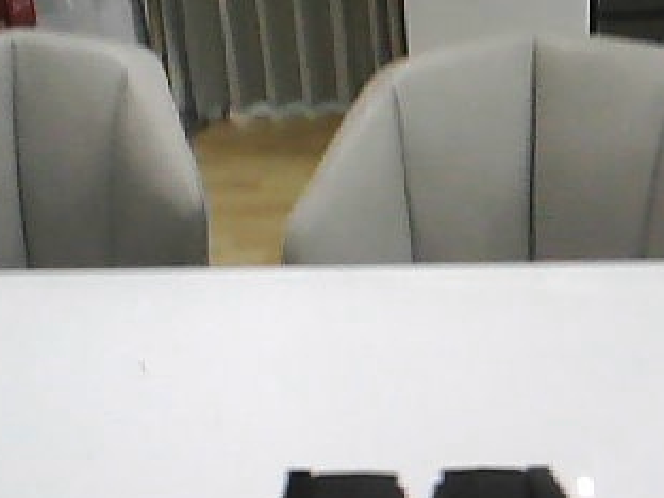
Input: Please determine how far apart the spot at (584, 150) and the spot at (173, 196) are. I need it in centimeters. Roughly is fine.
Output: I get 44 centimeters.
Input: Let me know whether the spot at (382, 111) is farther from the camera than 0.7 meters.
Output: Yes.
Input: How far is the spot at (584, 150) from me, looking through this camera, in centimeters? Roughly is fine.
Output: It's 104 centimeters away.
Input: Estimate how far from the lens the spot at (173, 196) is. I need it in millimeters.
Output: Around 1157 millimeters.
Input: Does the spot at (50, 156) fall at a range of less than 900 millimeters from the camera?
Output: No.
